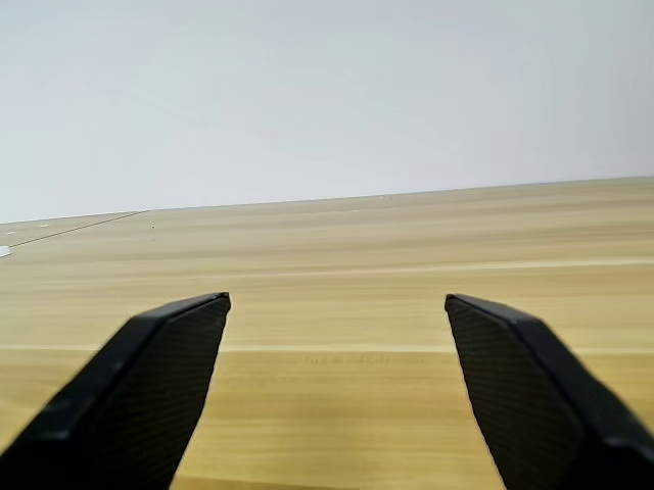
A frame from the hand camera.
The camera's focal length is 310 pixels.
the plain light wall near (327, 92) range from camera (centimeters):
52.4
the point at (249, 270) range from camera (centimeters):
33.2
the point at (211, 128) range from camera (centimeters):
56.9
the point at (546, 174) range from camera (centimeters):
54.6
the point at (26, 231) range from camera (centimeters):
61.4
the point at (356, 347) range from camera (centimeters):
19.7
dist the plain light wall near (327, 92) to the point at (249, 270) (centimeters):
36.4
line length the point at (404, 65) to the point at (356, 347) (centimeters):
49.1
